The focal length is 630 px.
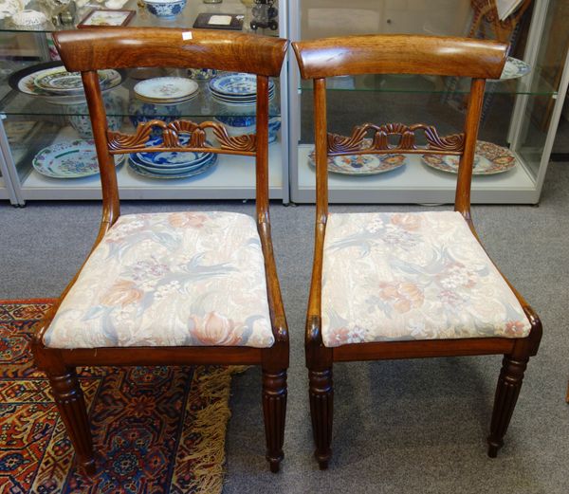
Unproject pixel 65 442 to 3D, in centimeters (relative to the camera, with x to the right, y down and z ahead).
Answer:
(-50, 45, 144)

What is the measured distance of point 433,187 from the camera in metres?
2.29

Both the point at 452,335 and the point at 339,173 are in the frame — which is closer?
the point at 452,335

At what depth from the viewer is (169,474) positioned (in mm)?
1370

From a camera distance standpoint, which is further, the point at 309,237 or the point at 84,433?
the point at 309,237

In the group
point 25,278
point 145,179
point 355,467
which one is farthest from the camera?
point 145,179

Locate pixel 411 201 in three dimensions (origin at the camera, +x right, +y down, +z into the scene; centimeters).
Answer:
(46, -17, 230)

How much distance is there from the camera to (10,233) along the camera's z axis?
216cm

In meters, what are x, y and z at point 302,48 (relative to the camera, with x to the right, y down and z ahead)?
(0.04, -0.41, 1.31)

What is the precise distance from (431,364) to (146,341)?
2.71 ft

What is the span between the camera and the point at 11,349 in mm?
1687

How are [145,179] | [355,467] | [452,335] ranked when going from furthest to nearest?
1. [145,179]
2. [355,467]
3. [452,335]

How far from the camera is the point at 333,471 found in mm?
1388

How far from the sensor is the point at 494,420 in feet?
4.42

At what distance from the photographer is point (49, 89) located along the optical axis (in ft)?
7.09

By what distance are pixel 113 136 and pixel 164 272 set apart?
0.36 m

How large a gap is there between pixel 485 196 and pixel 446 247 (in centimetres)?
102

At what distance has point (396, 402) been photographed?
1.55 meters

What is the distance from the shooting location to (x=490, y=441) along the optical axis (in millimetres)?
1393

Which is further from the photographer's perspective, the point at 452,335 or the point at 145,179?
the point at 145,179

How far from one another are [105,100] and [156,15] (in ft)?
1.18

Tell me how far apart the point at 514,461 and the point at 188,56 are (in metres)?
1.15

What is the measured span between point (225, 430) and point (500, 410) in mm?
617
